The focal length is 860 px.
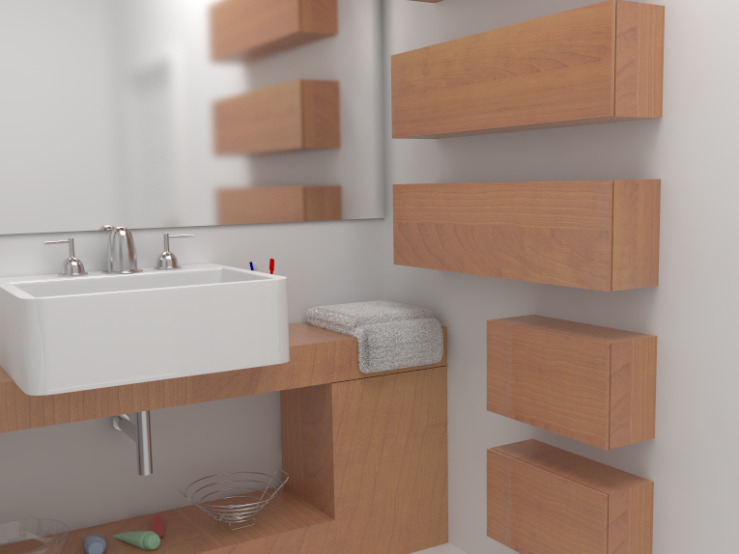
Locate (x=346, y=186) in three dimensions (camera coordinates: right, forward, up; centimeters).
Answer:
(-8, 286, 30)

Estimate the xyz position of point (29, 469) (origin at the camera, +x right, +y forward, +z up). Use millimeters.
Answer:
(-965, 2404, -547)

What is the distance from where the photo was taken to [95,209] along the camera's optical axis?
2.44 meters

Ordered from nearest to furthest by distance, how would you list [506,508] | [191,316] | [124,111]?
[191,316] < [506,508] < [124,111]

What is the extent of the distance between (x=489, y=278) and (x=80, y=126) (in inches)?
48.8

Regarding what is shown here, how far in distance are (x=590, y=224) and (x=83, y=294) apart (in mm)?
1150

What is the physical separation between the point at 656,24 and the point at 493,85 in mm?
424

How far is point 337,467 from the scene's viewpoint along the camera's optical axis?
252 centimetres

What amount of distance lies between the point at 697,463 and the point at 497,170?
96 centimetres

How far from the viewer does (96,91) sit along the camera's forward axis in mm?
2411

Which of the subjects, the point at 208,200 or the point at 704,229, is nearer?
the point at 704,229

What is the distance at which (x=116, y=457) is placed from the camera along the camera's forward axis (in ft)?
8.32

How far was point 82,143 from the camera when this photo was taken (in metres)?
2.40

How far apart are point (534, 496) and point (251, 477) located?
1.02 meters

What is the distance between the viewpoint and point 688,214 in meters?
1.91

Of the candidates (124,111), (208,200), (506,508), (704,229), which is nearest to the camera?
(704,229)

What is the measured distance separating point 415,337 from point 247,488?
2.29 ft

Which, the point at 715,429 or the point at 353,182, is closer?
the point at 715,429

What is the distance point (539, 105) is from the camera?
2.04m

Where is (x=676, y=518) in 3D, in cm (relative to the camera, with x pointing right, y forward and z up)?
(71, 199, -56)

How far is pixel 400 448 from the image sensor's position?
2639 millimetres

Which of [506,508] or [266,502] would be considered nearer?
[506,508]

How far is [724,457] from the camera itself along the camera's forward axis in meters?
1.87
